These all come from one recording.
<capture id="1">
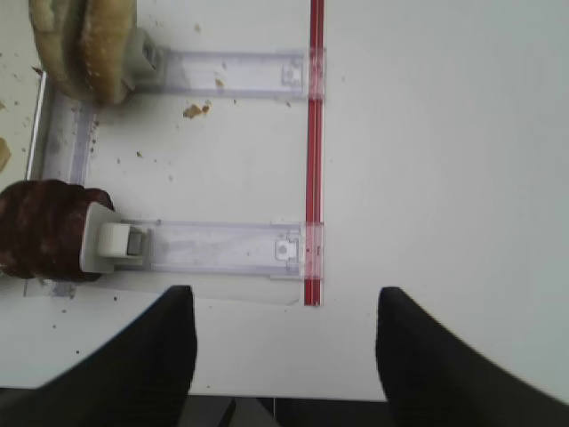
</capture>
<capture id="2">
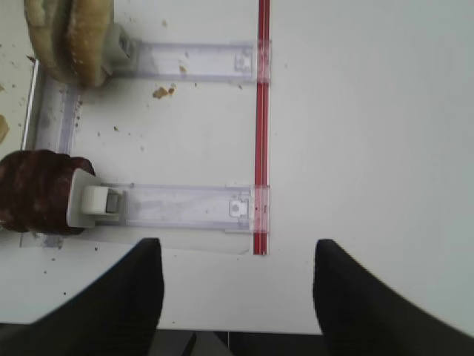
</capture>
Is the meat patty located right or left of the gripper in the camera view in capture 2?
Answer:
left
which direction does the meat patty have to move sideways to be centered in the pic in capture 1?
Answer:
right
